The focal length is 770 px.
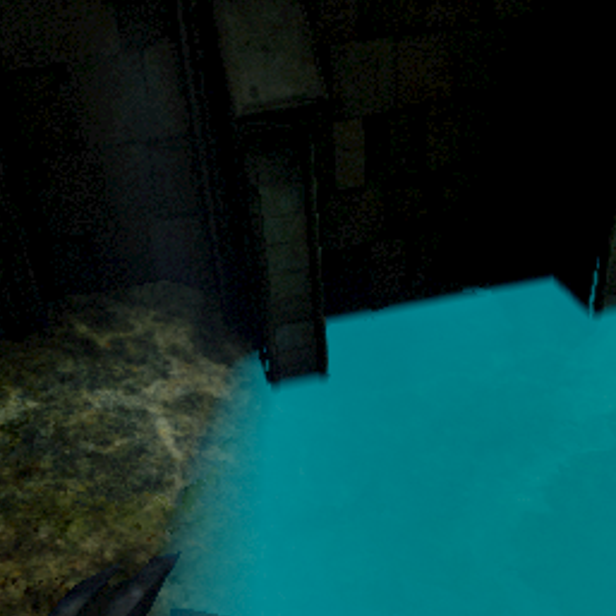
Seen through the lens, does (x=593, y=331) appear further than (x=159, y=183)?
Yes

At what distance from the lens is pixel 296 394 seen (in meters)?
7.42

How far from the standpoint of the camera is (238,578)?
18.1 feet

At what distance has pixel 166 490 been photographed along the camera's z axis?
6.03 metres

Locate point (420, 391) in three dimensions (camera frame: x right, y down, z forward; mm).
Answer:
(1100, 856, 7775)

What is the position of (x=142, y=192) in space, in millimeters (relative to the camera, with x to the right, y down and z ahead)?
(-1627, -1104, 7378)

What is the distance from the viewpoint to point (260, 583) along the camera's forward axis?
18.1 ft

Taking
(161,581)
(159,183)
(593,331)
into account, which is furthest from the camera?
(593,331)

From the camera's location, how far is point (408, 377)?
7940 mm

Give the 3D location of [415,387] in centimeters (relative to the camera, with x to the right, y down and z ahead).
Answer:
(106, 81, 783)

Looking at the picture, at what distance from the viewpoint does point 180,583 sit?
5.36 meters

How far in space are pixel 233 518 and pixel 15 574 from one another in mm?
1696

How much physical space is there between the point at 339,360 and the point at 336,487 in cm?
178

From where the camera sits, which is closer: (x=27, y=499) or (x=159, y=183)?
(x=27, y=499)

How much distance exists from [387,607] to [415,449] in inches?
71.1

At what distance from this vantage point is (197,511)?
594 centimetres

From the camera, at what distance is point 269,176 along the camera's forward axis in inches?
248

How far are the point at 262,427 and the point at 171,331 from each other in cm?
142

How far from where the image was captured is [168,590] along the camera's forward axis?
17.3 ft

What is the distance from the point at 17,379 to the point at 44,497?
1407mm

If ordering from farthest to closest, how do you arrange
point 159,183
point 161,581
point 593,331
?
point 593,331 → point 159,183 → point 161,581

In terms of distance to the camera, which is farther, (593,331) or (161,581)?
(593,331)

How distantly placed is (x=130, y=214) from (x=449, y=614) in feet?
15.0
